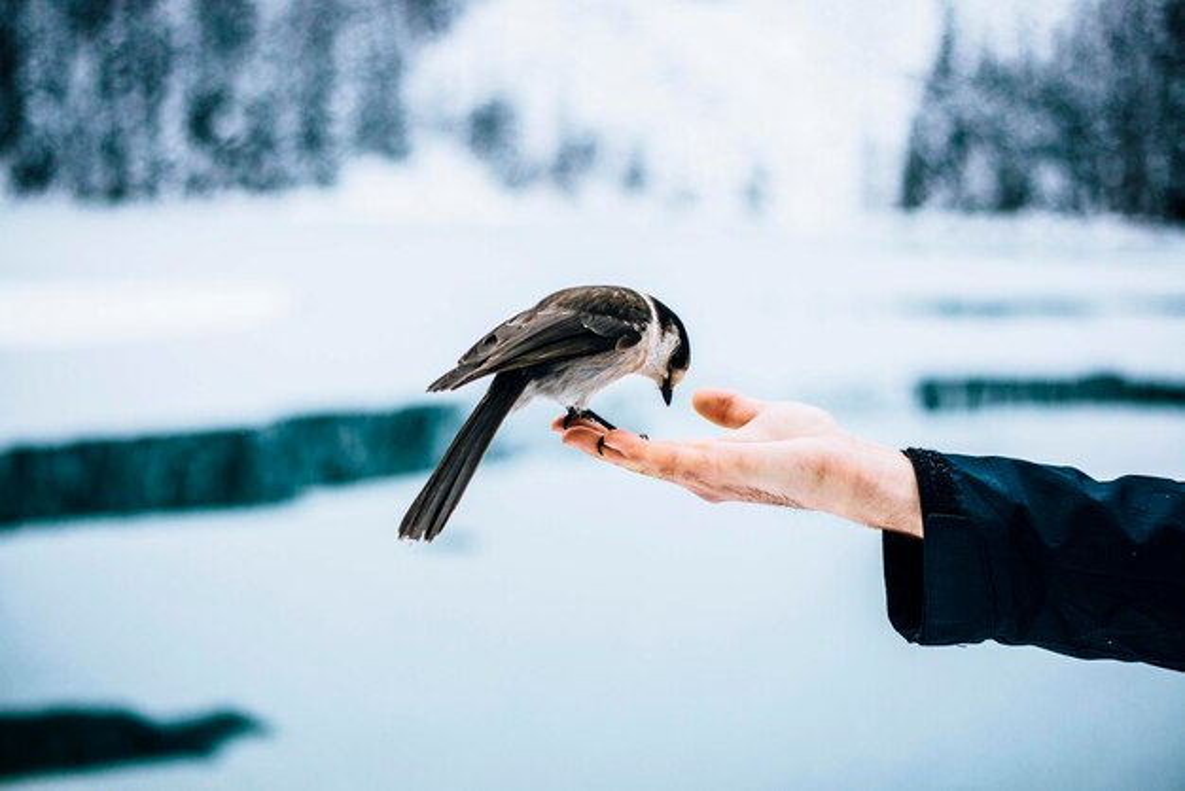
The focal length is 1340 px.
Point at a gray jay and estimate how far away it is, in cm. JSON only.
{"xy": [551, 369], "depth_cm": 80.7}
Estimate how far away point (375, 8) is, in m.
1.085
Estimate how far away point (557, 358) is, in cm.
79.5
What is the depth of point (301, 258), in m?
1.080
